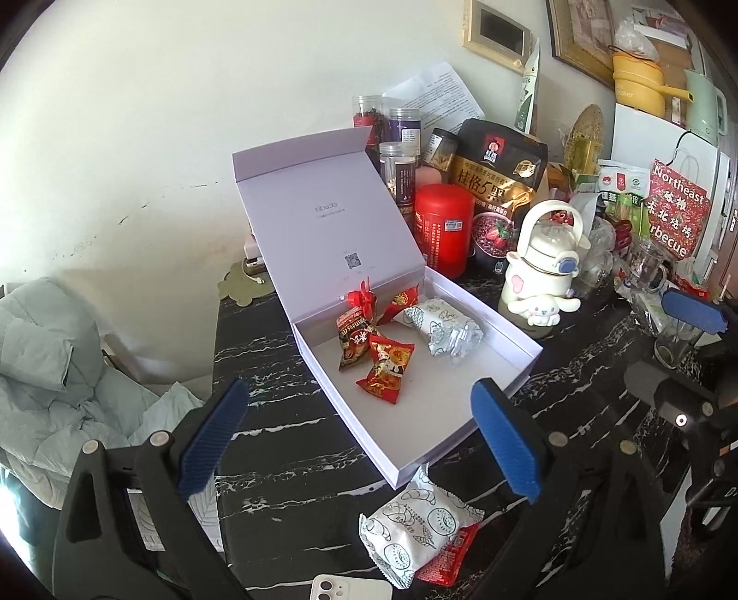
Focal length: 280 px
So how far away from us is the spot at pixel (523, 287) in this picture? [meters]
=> 0.323 m from the camera.
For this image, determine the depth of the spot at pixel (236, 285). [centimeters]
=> About 52.2 cm.
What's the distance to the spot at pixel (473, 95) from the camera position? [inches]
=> Roughly 19.8 in.
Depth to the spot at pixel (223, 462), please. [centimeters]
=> Maybe 25.6 cm.
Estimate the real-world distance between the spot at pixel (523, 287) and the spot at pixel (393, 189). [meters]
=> It comes to 0.254 m.
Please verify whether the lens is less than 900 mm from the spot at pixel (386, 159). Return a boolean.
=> true
